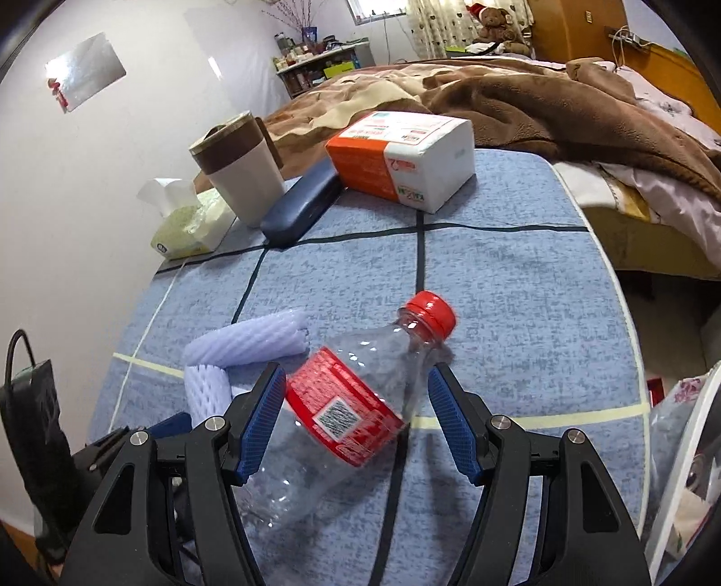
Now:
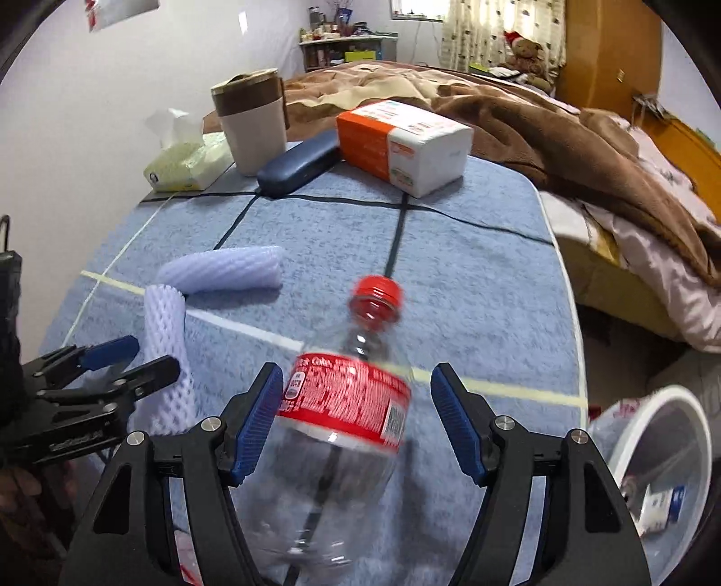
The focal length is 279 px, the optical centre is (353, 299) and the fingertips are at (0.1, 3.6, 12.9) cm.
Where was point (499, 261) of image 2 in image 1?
[535, 267]
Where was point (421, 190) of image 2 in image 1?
[434, 204]
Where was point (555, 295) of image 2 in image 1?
[600, 290]
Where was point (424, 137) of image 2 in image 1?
[422, 146]
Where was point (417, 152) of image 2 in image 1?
[418, 165]
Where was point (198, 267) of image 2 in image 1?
[220, 344]
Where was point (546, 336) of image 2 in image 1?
[598, 342]
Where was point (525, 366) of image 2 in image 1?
[581, 387]
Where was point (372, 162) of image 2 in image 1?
[376, 183]
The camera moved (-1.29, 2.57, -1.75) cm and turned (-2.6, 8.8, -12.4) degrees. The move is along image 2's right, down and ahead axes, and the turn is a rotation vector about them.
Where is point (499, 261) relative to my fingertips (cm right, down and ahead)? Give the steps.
Match in image 1: (535, 267)
Lens distortion: too large to triangulate
Estimated depth: about 20.5 cm
Right of the camera: about 12.0 cm
Down from the camera: about -3.1 cm
Offset = (right, down, depth) - fingertips = (12.0, -3.1, 20.5) - (0.1, 3.6, 12.9) = (11.9, -6.7, 7.6) cm
Between the fingers? no
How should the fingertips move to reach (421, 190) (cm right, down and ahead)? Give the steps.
Match in image 1: (434, 204)
Lens distortion: too large to triangulate
Estimated depth: about 25.5 cm
Right of the camera: about 6.6 cm
Down from the camera: about -10.7 cm
Offset = (right, down, depth) - fingertips = (6.6, -10.7, 25.5) - (0.1, 3.6, 12.9) = (6.5, -14.3, 12.6) cm
Between the fingers? no
